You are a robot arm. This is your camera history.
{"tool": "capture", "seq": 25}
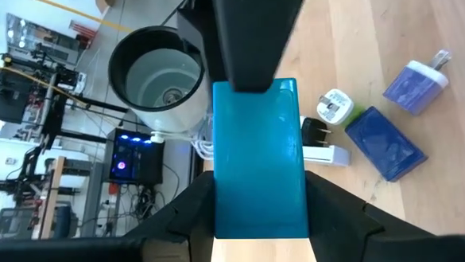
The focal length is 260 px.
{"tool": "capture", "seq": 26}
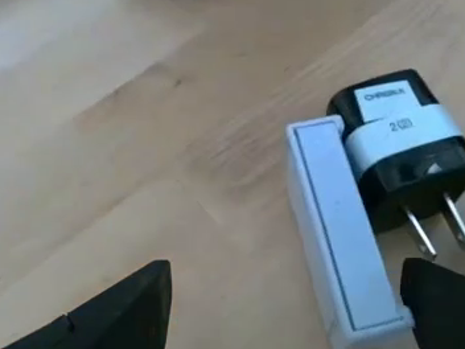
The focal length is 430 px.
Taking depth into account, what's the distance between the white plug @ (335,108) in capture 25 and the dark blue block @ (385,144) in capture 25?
53 mm
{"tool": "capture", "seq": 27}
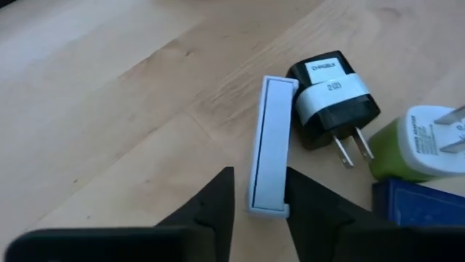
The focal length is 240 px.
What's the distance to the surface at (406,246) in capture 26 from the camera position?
137 mm
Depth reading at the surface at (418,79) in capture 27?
149 mm
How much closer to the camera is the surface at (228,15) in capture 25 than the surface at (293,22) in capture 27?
95 mm
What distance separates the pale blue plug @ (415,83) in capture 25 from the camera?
201 mm
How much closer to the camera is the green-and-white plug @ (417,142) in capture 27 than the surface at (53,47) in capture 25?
5000 mm
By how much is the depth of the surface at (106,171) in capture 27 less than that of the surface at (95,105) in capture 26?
54 mm
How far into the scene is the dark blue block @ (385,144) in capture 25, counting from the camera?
220 mm
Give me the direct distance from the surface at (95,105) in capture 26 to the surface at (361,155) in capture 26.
115 mm
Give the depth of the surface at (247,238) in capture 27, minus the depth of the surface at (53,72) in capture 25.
-2475 mm
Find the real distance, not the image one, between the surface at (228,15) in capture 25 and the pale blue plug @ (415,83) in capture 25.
193 mm
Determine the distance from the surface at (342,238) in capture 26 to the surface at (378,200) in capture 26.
18 mm
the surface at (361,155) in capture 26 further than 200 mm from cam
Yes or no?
no
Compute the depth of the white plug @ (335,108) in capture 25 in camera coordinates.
242 mm
